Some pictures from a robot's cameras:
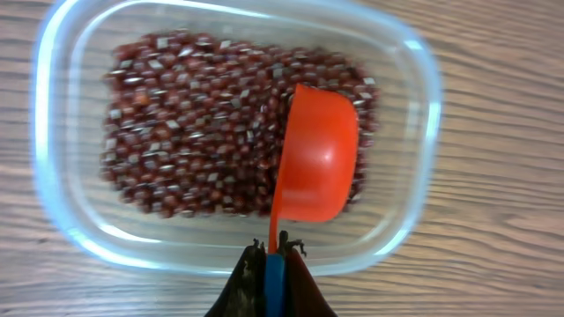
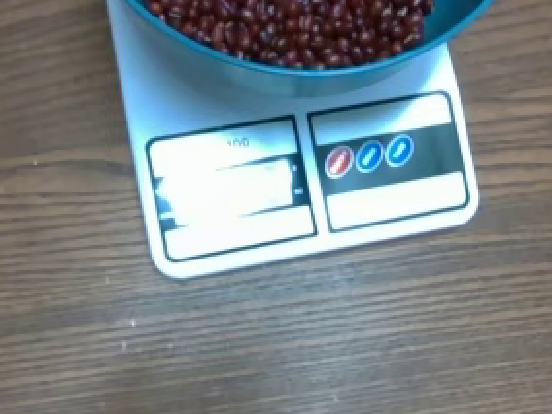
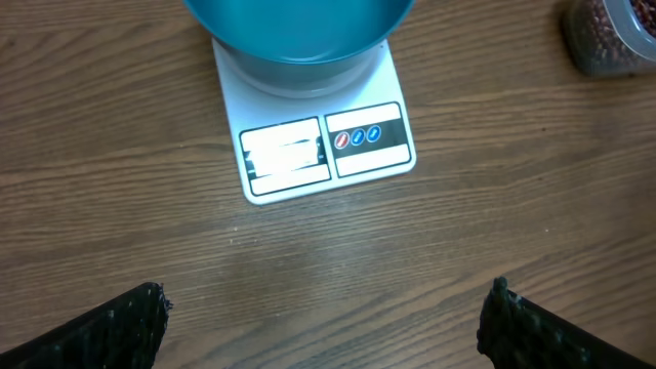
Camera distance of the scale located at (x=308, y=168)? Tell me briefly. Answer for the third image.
Roughly 0.281m from the viewpoint.
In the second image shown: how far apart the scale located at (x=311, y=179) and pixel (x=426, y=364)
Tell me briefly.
0.101m
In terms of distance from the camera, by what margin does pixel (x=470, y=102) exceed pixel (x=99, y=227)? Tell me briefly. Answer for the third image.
The gap is 0.052m.
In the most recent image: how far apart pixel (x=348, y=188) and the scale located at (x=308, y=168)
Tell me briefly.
roughly 0.044m
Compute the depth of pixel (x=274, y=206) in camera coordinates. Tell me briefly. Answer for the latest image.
Roughly 0.290m.
